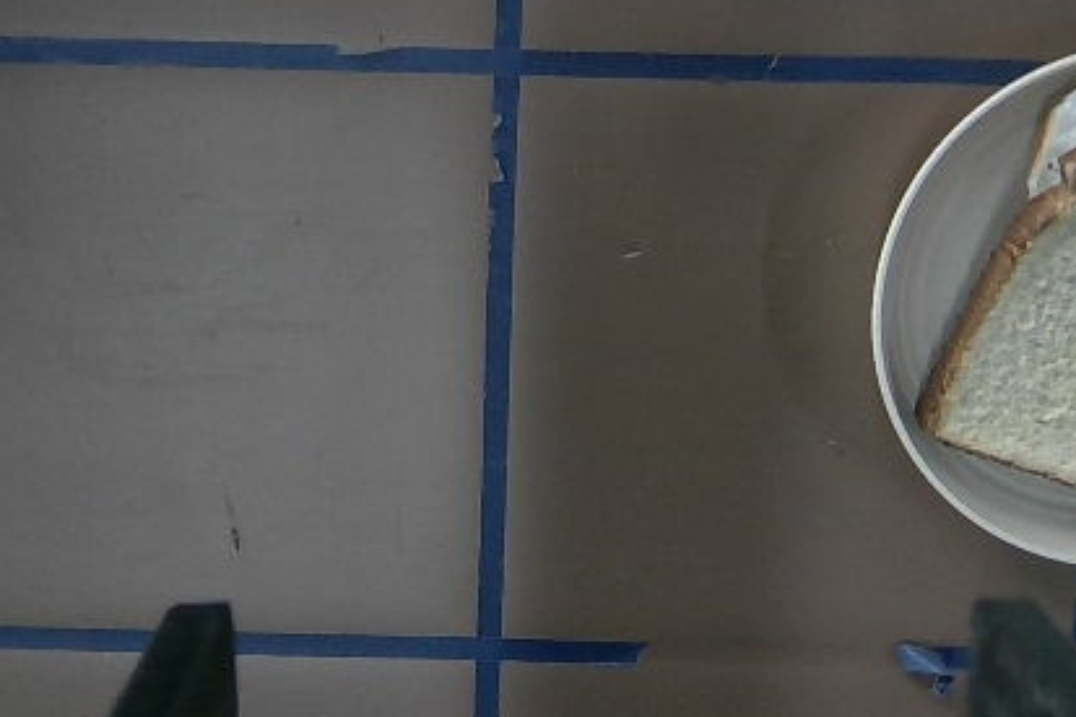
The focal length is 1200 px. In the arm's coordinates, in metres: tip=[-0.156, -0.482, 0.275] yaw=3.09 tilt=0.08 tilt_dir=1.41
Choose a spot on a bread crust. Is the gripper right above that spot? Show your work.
Bread crust: at (1048, 206)
Where the gripper would land: (539, 215)
Offset right in the image ≈ 0.174 m
Offset up in the image ≈ 0.005 m
Image right, in the arm's axes = (cos(yaw), sin(yaw)) = (cos(3.09), sin(3.09)) = (-0.999, 0.052)
Image up, in the arm's axes = (-sin(yaw), cos(yaw)) = (-0.052, -0.999)
Move = offset right * image right + offset up * image up = 0.174 * (-0.999, 0.052) + 0.005 * (-0.052, -0.999) = (-0.174, 0.004) m
Target = tip + move = (-0.156, -0.482) + (-0.174, 0.004) = (-0.330, -0.478) m
Distance to move = sqrt((-0.174)^2 + 0.004^2) = 0.174 m
Lined up (within 0.02 m)? 0.174 >= 0.02, so no
